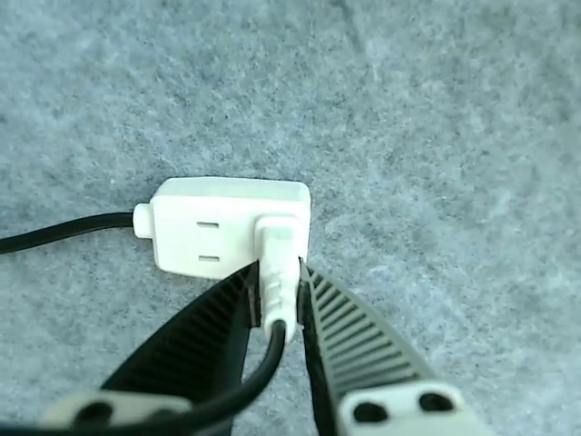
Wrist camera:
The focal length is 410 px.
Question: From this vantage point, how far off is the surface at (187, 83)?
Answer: 11.1 cm

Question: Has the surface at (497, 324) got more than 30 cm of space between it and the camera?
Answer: Nope

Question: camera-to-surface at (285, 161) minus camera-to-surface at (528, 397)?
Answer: -3.3 cm

